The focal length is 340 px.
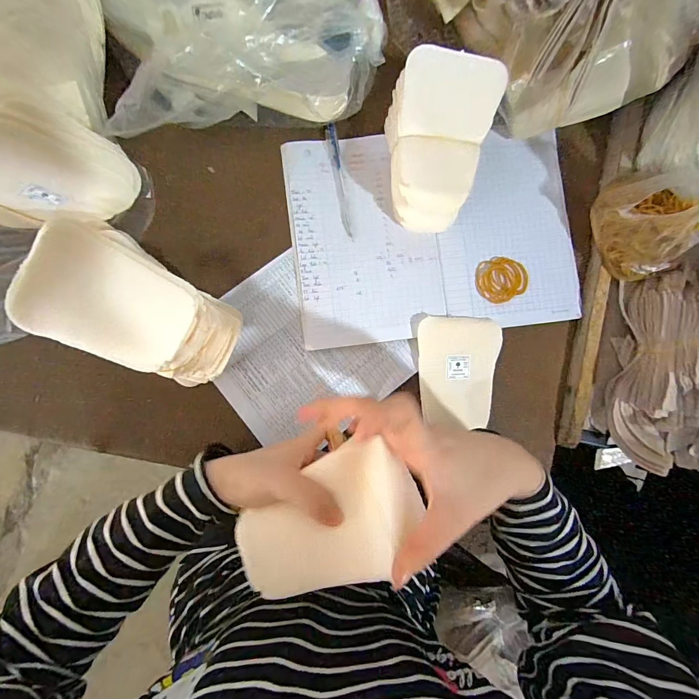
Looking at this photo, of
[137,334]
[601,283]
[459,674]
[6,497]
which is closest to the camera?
[459,674]

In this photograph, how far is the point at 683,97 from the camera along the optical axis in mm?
386

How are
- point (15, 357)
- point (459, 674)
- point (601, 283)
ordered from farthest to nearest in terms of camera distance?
point (601, 283) → point (15, 357) → point (459, 674)

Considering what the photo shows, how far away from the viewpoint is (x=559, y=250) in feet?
1.405

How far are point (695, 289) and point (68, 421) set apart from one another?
71.7 centimetres

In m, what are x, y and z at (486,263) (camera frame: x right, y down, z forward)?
(0.165, -0.104, 0.412)

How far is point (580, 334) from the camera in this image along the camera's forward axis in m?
0.422

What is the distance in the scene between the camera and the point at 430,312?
1.330 ft

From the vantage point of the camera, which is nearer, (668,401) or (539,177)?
(668,401)

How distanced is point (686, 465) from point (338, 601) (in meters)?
0.437

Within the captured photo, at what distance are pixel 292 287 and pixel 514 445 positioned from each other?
0.279m

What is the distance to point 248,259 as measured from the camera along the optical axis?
43.2 centimetres

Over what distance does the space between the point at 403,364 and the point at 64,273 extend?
341 mm

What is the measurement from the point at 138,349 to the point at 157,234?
5.63 inches

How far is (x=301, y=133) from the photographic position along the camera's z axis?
0.410 m

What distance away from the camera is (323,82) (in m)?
0.355

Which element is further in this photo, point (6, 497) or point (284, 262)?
point (6, 497)

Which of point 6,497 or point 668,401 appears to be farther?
point 6,497

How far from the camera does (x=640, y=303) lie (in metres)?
0.402

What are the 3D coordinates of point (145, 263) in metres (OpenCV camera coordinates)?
(-0.190, -0.080, 0.317)

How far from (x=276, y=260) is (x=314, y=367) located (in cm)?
13.3

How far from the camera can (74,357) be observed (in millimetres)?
362

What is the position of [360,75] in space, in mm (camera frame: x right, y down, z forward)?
(11, -289, 360)
